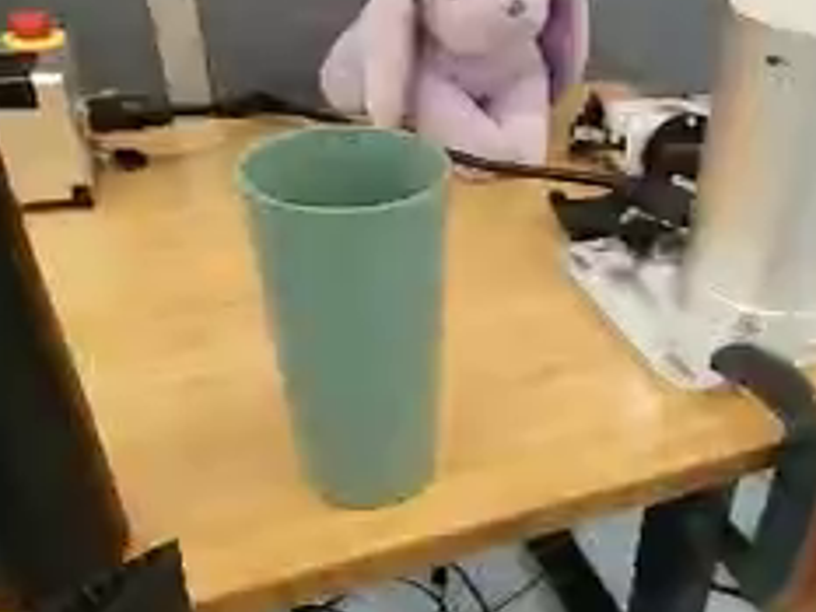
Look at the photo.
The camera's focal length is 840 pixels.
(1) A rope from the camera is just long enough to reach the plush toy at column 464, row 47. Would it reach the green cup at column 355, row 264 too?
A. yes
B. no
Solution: A. yes
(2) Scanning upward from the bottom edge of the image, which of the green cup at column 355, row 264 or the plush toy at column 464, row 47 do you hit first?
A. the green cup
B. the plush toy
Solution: A. the green cup
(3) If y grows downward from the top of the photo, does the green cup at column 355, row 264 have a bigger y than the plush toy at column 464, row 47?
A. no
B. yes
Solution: B. yes
